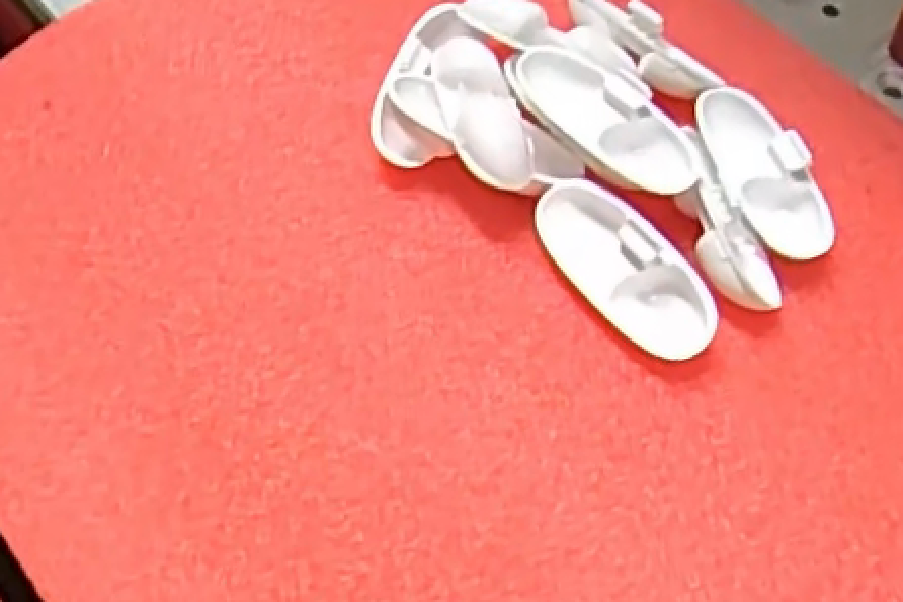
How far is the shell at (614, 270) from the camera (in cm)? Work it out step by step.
Edges: (545, 189), (706, 350)
True size ≈ 6.0 cm
Size in the image = sqrt((706 - 545)^2 + (350 - 189)^2) = 228 px
Focal length ≈ 1170 px
Distance from the camera = focal length * true size / size in the image = 1170 * 6.0 / 228 = 30.8 cm
